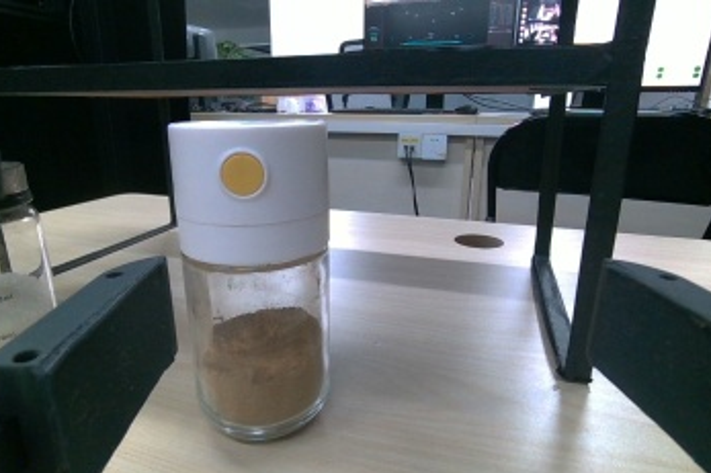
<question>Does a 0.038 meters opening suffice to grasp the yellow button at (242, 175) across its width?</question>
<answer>Yep.</answer>
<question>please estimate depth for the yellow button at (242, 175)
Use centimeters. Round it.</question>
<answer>18 centimeters.</answer>
